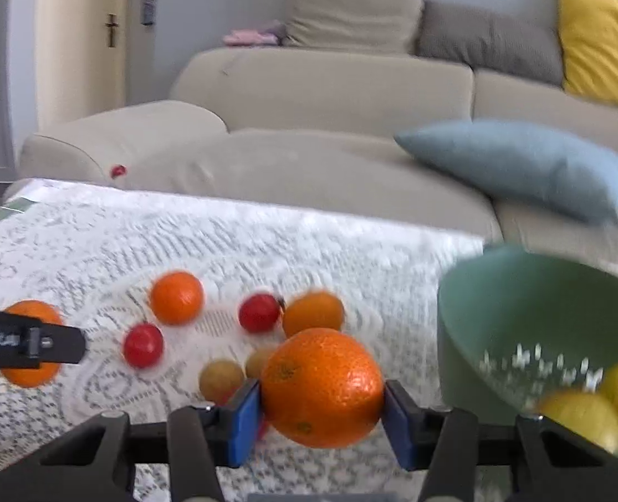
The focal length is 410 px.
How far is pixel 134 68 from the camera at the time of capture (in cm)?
265.3

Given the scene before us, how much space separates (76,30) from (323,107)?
2099 millimetres

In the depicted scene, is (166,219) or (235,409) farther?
(166,219)

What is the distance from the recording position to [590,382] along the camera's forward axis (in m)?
0.251

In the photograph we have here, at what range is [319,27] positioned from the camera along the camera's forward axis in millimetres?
1234

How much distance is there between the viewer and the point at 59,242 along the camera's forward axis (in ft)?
1.478

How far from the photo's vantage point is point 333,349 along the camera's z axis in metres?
0.129

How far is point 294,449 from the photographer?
0.693ft

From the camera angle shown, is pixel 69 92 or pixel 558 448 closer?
pixel 558 448

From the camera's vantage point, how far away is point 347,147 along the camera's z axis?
902mm

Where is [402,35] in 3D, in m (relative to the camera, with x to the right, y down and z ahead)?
(0.294, -0.705, 1.199)

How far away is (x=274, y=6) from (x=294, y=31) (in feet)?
0.610

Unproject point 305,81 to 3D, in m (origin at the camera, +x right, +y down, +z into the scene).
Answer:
(-0.015, -0.536, 1.234)

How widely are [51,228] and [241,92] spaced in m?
0.932

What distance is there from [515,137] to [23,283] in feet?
2.563

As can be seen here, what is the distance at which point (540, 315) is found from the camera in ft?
0.901

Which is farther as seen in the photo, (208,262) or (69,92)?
(69,92)
